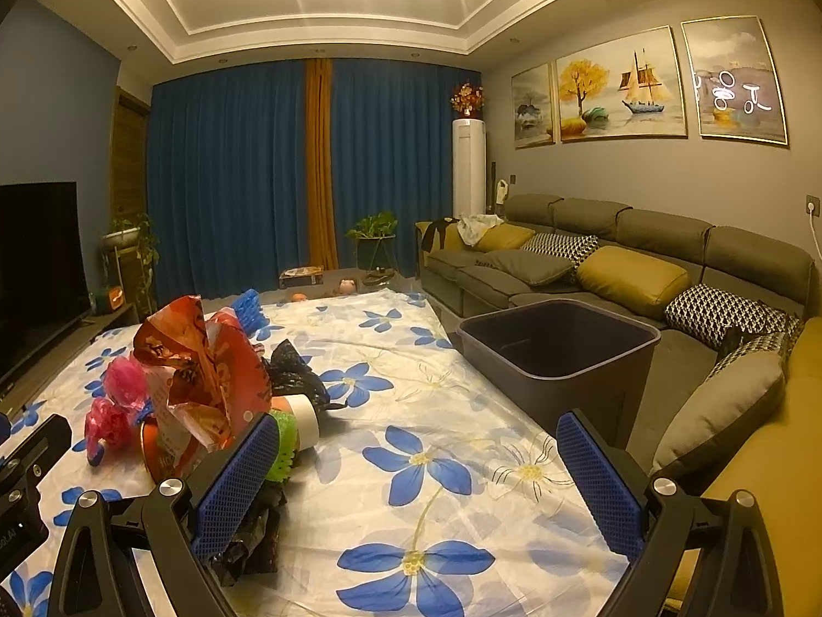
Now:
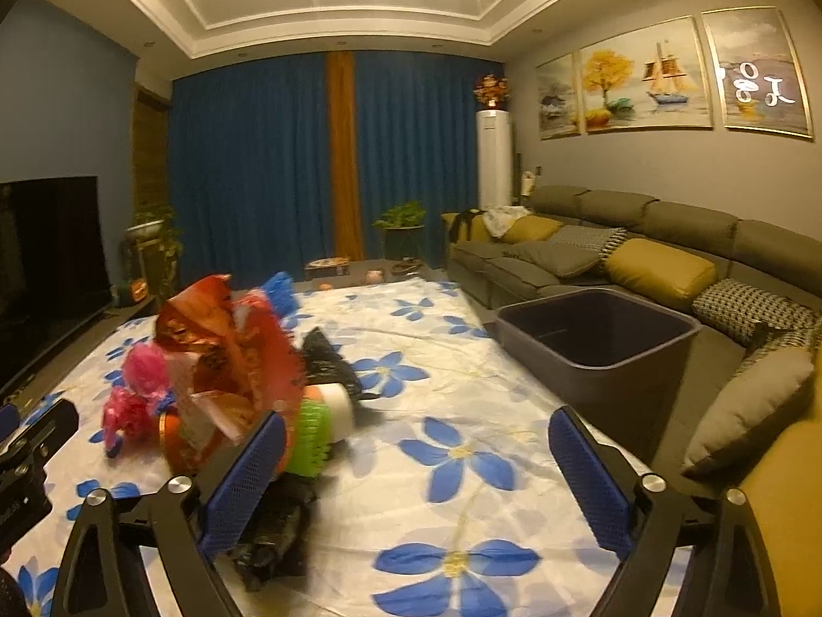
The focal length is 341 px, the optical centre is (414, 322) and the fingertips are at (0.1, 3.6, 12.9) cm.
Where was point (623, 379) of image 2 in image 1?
[581, 388]
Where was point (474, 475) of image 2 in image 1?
[433, 480]
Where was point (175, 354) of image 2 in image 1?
[153, 368]
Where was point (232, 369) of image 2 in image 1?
[205, 382]
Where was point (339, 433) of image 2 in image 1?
[304, 442]
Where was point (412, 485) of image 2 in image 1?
[374, 490]
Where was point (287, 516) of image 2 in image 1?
[257, 518]
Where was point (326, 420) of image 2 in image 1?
[292, 430]
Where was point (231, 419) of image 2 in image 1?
[204, 428]
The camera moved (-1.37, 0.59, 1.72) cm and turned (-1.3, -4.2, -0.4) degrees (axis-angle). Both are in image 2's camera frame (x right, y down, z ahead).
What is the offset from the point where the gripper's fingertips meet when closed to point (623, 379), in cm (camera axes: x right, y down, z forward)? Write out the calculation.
Match in image 1: (581, 388)
Lens distortion: too large to triangulate
Estimated depth ≈ 28.5 cm
Right of the camera ≈ 20.5 cm
Down from the camera ≈ 5.6 cm
From the fingertips = (right, down, depth) - fingertips = (20.5, 5.6, 28.5) - (0.1, 3.6, 12.9) = (20.4, 2.0, 15.6) cm
If I closed now, would that point be between the fingertips? no
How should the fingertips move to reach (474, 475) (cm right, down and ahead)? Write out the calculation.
Match in image 1: (433, 480)
Lens distortion: too large to triangulate
Estimated depth ≈ 25.0 cm
Right of the camera ≈ 4.8 cm
Down from the camera ≈ 12.2 cm
From the fingertips = (right, down, depth) - fingertips = (4.8, 12.2, 25.0) - (0.1, 3.6, 12.9) = (4.7, 8.6, 12.1) cm
If I closed now, would that point be between the fingertips? no
